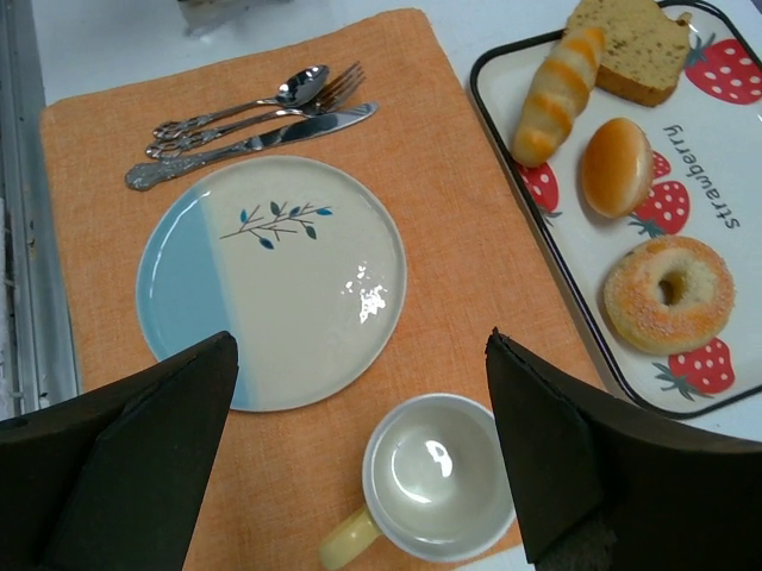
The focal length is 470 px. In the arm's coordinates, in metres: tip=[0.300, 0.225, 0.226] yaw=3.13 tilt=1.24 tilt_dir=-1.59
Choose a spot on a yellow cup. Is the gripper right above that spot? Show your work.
Yellow cup: pixel (435, 481)
Going straight down, the gripper lands at: (366, 411)
Gap right in the image ≈ 0.049 m
Gap up in the image ≈ -0.046 m
Image right, in the arm's axes = (cos(yaw), sin(yaw)) = (cos(3.13), sin(3.13)) = (-1.000, 0.012)
Image up, in the arm's axes = (-sin(yaw), cos(yaw)) = (-0.012, -1.000)
Move = gap right * image right + gap up * image up = 0.049 * (-1.000, 0.012) + (-0.046) * (-0.012, -1.000) = (-0.048, 0.047) m
Target = tip + move = (0.300, 0.225) + (-0.048, 0.047) = (0.252, 0.272) m
Distance to move = sqrt((-0.048)^2 + 0.047^2) = 0.067 m
Lined up (within 0.02 m)? 0.067 >= 0.02, so no
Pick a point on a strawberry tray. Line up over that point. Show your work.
Strawberry tray: pixel (705, 133)
Going straight down, the gripper lands at: (366, 411)
Gap right in the image ≈ 0.303 m
Gap up in the image ≈ 0.246 m
Image right, in the arm's axes = (cos(yaw), sin(yaw)) = (cos(3.13), sin(3.13)) = (-1.000, 0.012)
Image up, in the arm's axes = (-sin(yaw), cos(yaw)) = (-0.012, -1.000)
Move = gap right * image right + gap up * image up = 0.303 * (-1.000, 0.012) + 0.246 * (-0.012, -1.000) = (-0.306, -0.242) m
Target = tip + move = (0.300, 0.225) + (-0.306, -0.242) = (-0.006, -0.017) m
Distance to move = sqrt((-0.306)^2 + (-0.242)^2) = 0.390 m
Lined up already (within 0.02 m)? 0.390 >= 0.02, so no
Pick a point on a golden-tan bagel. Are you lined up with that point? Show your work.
Golden-tan bagel: pixel (679, 324)
Going straight down, the gripper lands at: (366, 411)
Gap right in the image ≈ 0.221 m
Gap up in the image ≈ 0.058 m
Image right, in the arm's axes = (cos(yaw), sin(yaw)) = (cos(3.13), sin(3.13)) = (-1.000, 0.012)
Image up, in the arm's axes = (-sin(yaw), cos(yaw)) = (-0.012, -1.000)
Move = gap right * image right + gap up * image up = 0.221 * (-1.000, 0.012) + 0.058 * (-0.012, -1.000) = (-0.222, -0.055) m
Target = tip + move = (0.300, 0.225) + (-0.222, -0.055) = (0.078, 0.170) m
Distance to move = sqrt((-0.222)^2 + (-0.055)^2) = 0.229 m
Lined up (within 0.02 m)? 0.229 >= 0.02, so no
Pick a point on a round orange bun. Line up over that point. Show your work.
Round orange bun: pixel (617, 157)
Going straight down, the gripper lands at: (366, 411)
Gap right in the image ≈ 0.194 m
Gap up in the image ≈ 0.190 m
Image right, in the arm's axes = (cos(yaw), sin(yaw)) = (cos(3.13), sin(3.13)) = (-1.000, 0.012)
Image up, in the arm's axes = (-sin(yaw), cos(yaw)) = (-0.012, -1.000)
Move = gap right * image right + gap up * image up = 0.194 * (-1.000, 0.012) + 0.190 * (-0.012, -1.000) = (-0.196, -0.188) m
Target = tip + move = (0.300, 0.225) + (-0.196, -0.188) = (0.104, 0.037) m
Distance to move = sqrt((-0.196)^2 + (-0.188)^2) = 0.272 m
Lined up already (within 0.02 m)? 0.272 >= 0.02, so no
